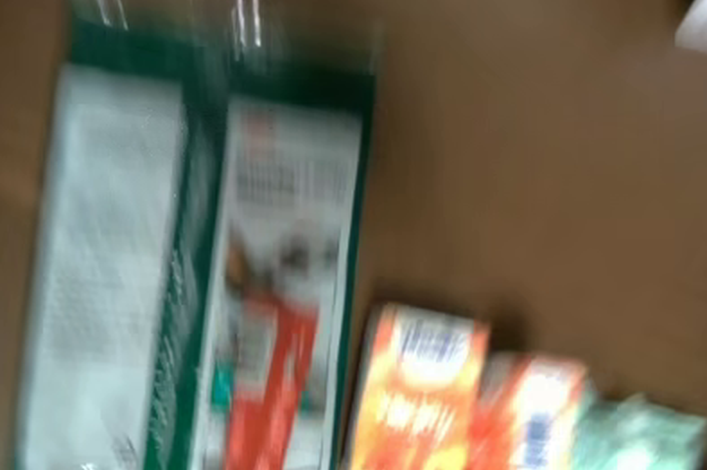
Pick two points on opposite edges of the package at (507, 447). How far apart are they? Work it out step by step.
True size ≈ 4.0 cm
Endpoints: (469, 439), (569, 461)
Size in pixels = sqrt((569 - 469)^2 + (461 - 439)^2) = 102 px
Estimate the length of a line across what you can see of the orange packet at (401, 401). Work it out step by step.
True size ≈ 4.9 cm
Endpoints: (359, 394), (470, 415)
Size in pixels = sqrt((470 - 359)^2 + (415 - 394)^2) = 113 px
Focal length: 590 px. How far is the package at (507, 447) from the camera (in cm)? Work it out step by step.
Depth = focal length * true size / size in pixels = 590 * 4.0 / 102 = 23.1 cm
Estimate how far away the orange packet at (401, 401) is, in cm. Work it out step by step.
Depth = focal length * true size / size in pixels = 590 * 4.9 / 113 = 25.6 cm
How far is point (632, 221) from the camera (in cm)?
31.3
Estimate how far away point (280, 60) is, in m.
0.27
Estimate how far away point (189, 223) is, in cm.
25.3
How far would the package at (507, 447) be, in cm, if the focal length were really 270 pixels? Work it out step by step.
Depth = focal length * true size / size in pixels = 270 * 4.0 / 102 = 10.6 cm
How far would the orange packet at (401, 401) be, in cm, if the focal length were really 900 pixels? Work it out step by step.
Depth = focal length * true size / size in pixels = 900 * 4.9 / 113 = 39.0 cm
